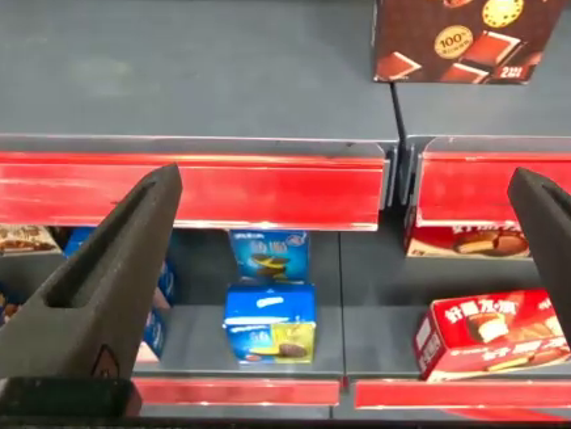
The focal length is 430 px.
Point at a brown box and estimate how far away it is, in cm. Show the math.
Location: (469, 8)
Edges: (375, 20), (557, 20)
Size in pixels = 557 - 375 = 182 px
True size ≈ 9.2 cm
Distance from the camera = focal length * true size / size in pixels = 430 * 9.2 / 182 = 21.7 cm
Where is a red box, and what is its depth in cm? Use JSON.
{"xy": [486, 335], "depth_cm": 47.7}
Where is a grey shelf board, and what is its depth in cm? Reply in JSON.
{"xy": [164, 50], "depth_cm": 26.4}
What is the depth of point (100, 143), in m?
0.219
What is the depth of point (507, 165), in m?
0.221
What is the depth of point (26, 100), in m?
0.234
